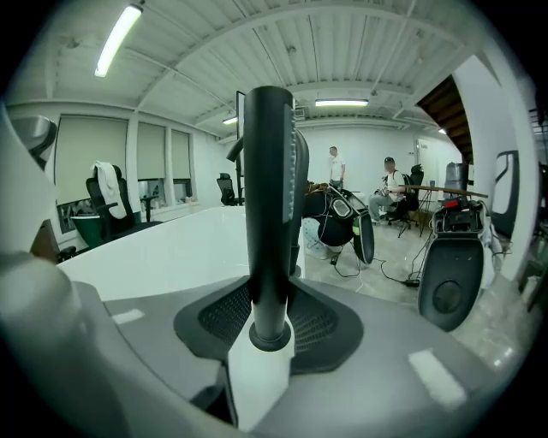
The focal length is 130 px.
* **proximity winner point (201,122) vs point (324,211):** Point (324,211).
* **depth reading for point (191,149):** 3.19 meters.
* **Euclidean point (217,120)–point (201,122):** 0.47 meters.
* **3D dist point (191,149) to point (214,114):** 1.23 meters.
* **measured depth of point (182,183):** 3.28 meters.
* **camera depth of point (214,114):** 2.63 meters.
